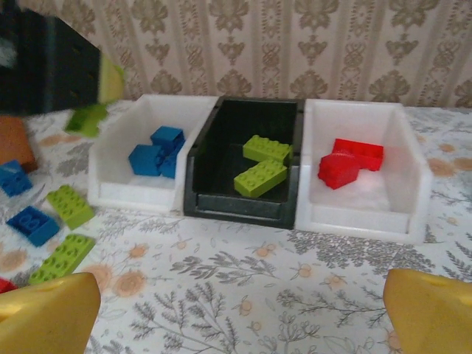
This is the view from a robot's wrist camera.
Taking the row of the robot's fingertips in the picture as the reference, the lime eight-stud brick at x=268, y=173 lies above it.
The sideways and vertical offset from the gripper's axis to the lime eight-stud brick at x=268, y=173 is 3.8 cm right and 7.9 cm down.
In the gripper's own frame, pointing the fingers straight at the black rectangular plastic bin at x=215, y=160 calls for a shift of 2.9 cm left and 7.1 cm down.
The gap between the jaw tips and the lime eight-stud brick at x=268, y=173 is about 27.6 cm.
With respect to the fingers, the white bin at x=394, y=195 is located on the right.
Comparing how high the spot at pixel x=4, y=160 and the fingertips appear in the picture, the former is higher.
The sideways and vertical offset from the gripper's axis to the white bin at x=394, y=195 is 18.0 cm right and 8.7 cm down.
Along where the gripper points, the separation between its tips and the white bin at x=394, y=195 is 21.9 cm.
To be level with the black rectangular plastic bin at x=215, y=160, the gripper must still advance 28.8 cm.
